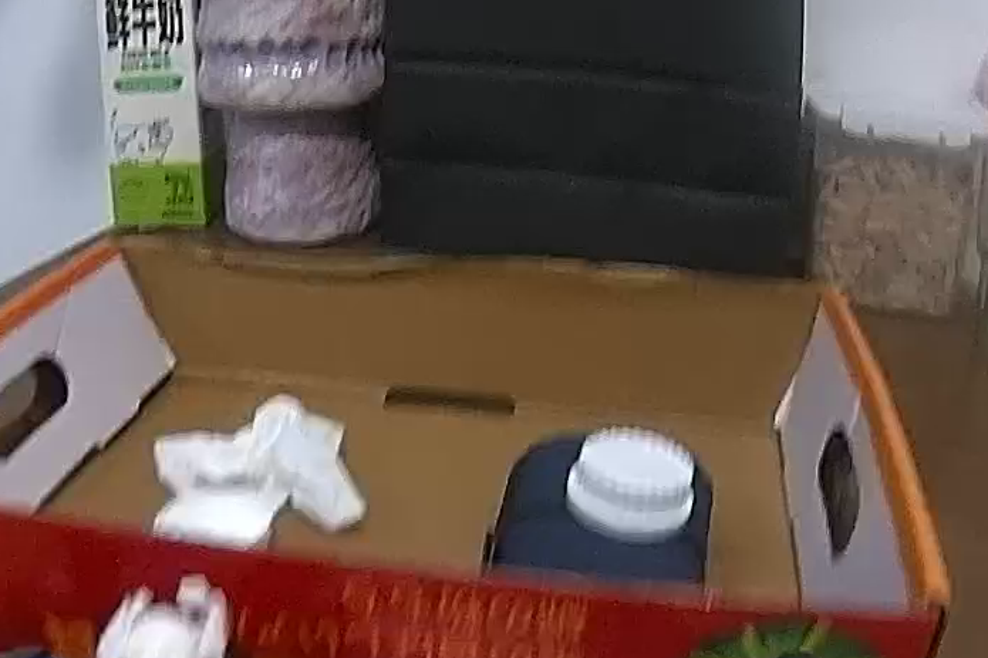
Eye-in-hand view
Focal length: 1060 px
Quick one: is the white bottle cap seen at 631,476 under 54 mm wide? Answer yes or no. -> Yes.
camera to the white bottle cap seen at 631,476 distance pls
Report lengths in mm. -> ~328 mm.
